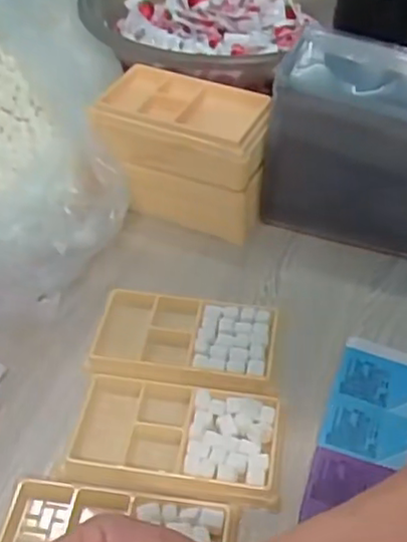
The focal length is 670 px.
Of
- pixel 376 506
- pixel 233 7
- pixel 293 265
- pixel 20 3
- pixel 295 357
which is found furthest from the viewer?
pixel 233 7

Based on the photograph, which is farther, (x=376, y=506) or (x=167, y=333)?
(x=167, y=333)

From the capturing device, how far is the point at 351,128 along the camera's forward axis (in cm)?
49.2

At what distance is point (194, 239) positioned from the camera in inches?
22.76

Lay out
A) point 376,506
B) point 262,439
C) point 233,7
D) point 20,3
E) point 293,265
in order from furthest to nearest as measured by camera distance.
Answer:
point 233,7
point 20,3
point 293,265
point 262,439
point 376,506

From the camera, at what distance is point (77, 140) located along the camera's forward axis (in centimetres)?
58.3

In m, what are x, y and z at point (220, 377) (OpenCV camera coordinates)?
(0.012, 0.073, 0.449)

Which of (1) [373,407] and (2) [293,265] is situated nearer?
(1) [373,407]

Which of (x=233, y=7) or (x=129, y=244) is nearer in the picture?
(x=129, y=244)

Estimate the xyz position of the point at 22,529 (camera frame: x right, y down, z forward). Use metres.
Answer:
(-0.105, 0.151, 0.384)

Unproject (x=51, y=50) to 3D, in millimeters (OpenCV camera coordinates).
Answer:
(-142, -207, 638)

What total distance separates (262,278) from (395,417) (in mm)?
161

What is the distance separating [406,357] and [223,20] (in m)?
0.473

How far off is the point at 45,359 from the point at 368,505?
261mm

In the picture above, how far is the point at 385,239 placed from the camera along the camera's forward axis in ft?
1.791

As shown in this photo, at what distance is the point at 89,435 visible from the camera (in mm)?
419

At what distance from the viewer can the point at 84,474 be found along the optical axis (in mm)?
405

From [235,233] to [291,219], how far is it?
5.1 centimetres

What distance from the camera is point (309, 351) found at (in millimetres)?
472

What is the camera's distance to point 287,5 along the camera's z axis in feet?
2.575

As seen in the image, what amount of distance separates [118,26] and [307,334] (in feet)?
1.354

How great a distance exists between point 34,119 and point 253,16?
0.965ft

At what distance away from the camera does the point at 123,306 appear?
509 mm
